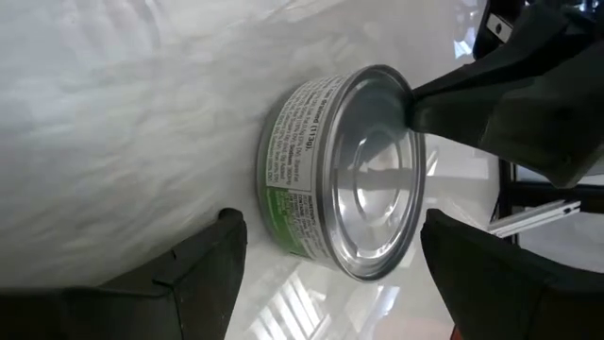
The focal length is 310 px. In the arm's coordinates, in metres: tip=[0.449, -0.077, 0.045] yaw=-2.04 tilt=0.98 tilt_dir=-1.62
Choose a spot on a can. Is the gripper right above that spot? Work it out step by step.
Can: at (343, 184)
Spot straight below the gripper: (332, 226)
Offset right in the picture ≈ -0.001 m
Offset up in the picture ≈ 0.015 m
Picture right, in the arm's axes = (cos(yaw), sin(yaw)) = (cos(-2.04), sin(-2.04)) = (-0.452, -0.892)
Picture up, in the arm's axes = (-sin(yaw), cos(yaw)) = (0.892, -0.452)
Move = offset right × picture right + offset up × picture up = -0.001 × (-0.452, -0.892) + 0.015 × (0.892, -0.452) = (0.014, -0.006) m
New position = tip + move = (0.449, -0.077) + (0.014, -0.006) = (0.463, -0.083) m
Length of the move = √(0.014² + (-0.006)²) = 0.015 m
Lined up (within 0.02 m)? 0.015 < 0.02, so yes
